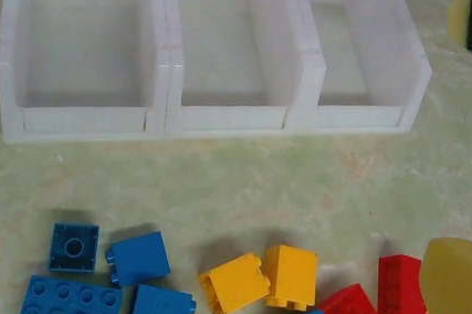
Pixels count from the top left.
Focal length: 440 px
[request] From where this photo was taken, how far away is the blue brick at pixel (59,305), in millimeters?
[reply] 292 mm
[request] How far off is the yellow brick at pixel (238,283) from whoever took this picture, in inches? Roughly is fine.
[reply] 12 in
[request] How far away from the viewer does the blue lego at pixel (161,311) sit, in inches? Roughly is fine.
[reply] 12 in
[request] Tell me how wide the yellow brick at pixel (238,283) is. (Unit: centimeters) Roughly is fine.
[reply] 3 cm
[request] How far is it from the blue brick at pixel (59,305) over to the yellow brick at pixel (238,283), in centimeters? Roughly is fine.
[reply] 13 cm
